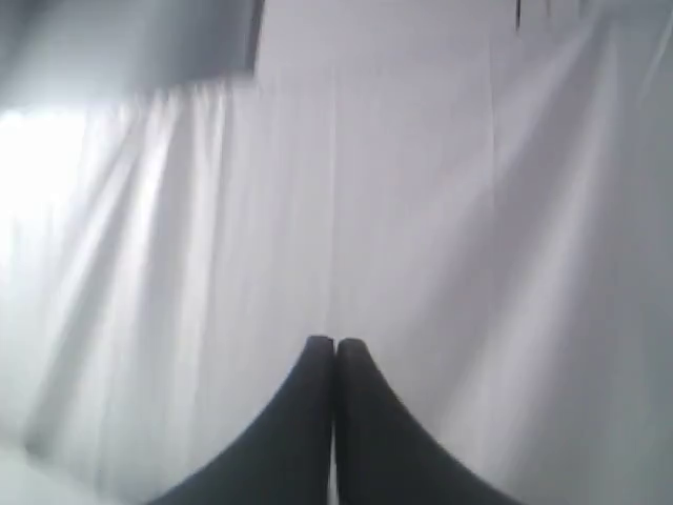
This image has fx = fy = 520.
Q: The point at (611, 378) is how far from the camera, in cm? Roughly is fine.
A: 38 centimeters
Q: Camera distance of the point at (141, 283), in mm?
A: 630 millimeters
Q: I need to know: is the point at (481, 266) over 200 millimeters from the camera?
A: yes
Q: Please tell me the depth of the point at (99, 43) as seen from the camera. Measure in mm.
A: 750 millimeters
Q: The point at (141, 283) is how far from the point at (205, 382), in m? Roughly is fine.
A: 0.15 meters
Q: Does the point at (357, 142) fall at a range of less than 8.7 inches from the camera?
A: no
